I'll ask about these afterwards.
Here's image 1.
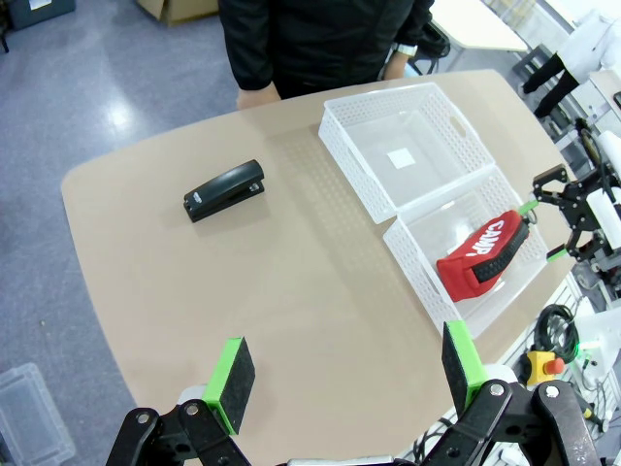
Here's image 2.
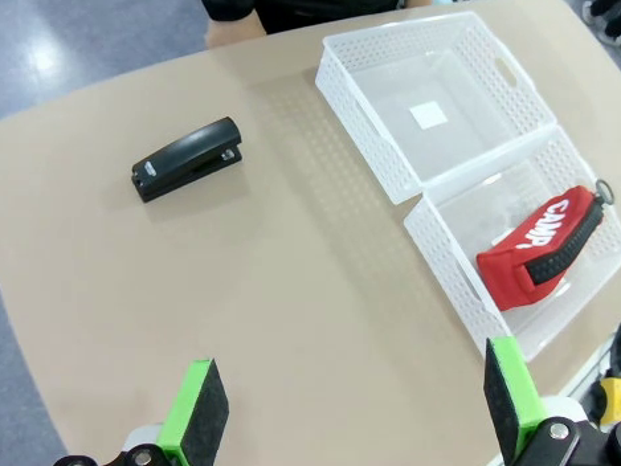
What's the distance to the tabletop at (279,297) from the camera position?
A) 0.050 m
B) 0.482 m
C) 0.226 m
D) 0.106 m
B
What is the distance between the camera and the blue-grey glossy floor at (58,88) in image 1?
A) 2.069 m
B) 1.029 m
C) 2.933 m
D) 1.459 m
D
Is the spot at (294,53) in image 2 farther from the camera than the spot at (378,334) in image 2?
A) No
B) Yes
B
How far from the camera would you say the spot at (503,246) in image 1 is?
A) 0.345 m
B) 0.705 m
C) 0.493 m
C
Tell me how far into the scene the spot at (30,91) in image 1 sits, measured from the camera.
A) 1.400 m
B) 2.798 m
A
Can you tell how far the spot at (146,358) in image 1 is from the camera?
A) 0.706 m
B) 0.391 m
B
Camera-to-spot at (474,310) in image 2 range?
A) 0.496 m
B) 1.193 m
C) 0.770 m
A
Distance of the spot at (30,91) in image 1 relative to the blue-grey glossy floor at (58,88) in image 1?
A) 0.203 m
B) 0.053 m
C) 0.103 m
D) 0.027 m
A
